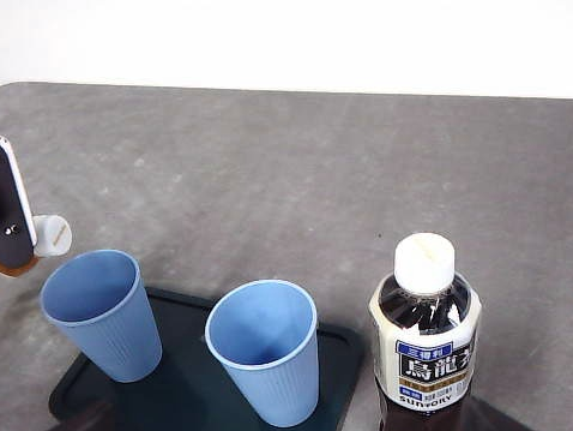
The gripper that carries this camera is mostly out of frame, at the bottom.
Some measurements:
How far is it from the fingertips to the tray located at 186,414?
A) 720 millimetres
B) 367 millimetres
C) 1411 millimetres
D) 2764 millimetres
B
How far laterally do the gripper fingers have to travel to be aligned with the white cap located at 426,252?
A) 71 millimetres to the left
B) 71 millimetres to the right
B
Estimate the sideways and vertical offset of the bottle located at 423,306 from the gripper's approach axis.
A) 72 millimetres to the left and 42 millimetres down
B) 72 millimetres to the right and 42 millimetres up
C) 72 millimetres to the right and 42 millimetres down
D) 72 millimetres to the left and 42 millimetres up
C
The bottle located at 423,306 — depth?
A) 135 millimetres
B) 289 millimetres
B
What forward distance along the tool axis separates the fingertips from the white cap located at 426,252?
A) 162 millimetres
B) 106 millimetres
A
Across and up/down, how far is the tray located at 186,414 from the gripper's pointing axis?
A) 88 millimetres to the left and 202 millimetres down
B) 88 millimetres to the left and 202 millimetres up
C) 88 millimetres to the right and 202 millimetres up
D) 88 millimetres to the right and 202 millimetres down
A
